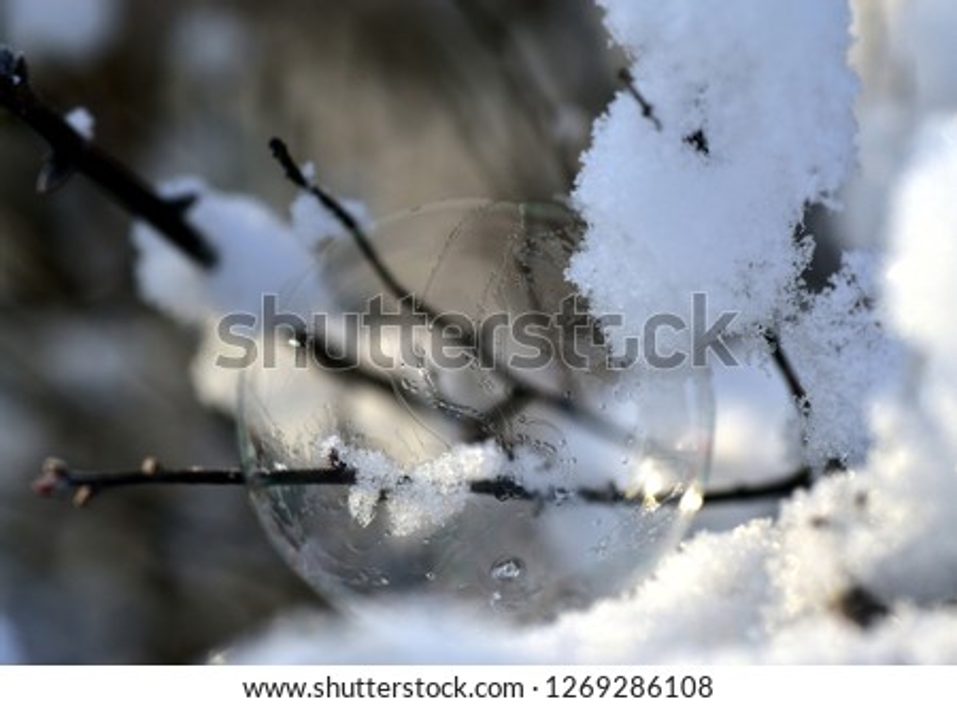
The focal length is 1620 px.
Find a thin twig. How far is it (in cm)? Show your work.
Location: (347, 477)
Endpoints: (35, 483), (807, 483)
Apparent span = 807 - 35 = 772 px
True span: about 11.0 cm
Distance = focal length * true span / apparent span = 1620 * 11.0 / 772 = 23.1 cm
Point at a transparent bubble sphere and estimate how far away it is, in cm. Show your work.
Location: (466, 422)
Endpoints: (258, 345), (696, 507)
Apparent span = sqrt((696 - 258)^2 + (507 - 345)^2) = 467 px
True span: about 7.1 cm
Distance = focal length * true span / apparent span = 1620 * 7.1 / 467 = 24.6 cm
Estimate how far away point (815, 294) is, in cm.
22.2
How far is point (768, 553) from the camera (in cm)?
25.0
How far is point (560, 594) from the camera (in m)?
0.255
